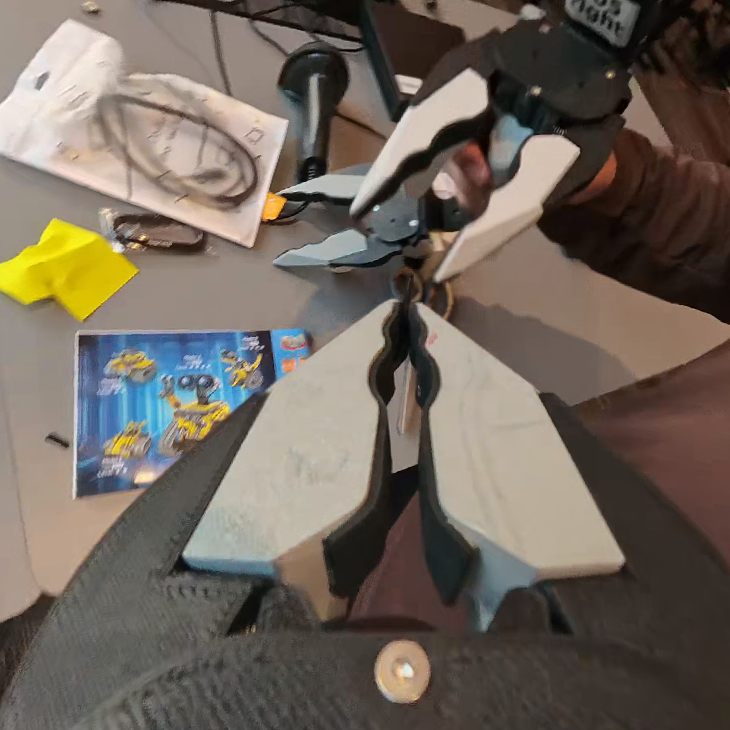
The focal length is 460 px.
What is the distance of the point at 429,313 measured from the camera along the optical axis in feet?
0.397

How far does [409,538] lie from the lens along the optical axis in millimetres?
355

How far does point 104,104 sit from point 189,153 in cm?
7.5

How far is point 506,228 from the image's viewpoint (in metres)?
0.207

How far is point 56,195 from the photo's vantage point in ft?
1.356

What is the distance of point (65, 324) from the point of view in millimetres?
384

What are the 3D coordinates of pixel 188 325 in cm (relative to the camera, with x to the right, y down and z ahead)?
(-15.1, -3.7, 42.1)

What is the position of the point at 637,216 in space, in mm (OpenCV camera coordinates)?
(192, -106, 301)

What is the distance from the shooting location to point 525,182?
0.692 ft

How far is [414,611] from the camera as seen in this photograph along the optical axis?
30.9 centimetres

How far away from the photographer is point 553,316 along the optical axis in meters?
0.613

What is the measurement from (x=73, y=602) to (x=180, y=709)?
0.96 inches

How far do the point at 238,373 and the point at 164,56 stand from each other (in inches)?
14.30

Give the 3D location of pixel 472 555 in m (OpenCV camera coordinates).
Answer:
(0.016, 0.028, 0.068)

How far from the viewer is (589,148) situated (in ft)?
0.709
